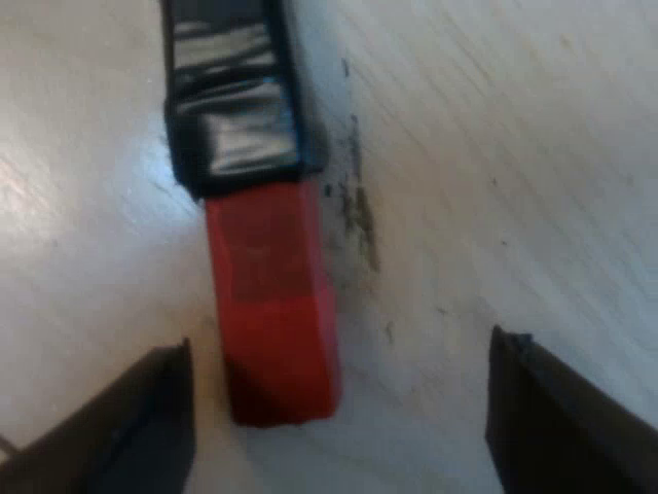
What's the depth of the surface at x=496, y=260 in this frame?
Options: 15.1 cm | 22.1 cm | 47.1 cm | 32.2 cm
15.1 cm
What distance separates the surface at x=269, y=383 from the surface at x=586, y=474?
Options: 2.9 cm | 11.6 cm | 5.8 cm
5.8 cm
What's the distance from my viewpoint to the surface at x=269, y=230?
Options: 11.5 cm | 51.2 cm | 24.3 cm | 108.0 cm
11.5 cm
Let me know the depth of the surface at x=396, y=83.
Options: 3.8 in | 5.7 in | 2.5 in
5.7 in
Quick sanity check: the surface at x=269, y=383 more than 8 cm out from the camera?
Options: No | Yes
Yes
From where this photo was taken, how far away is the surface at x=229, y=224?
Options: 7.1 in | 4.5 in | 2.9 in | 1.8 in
4.5 in
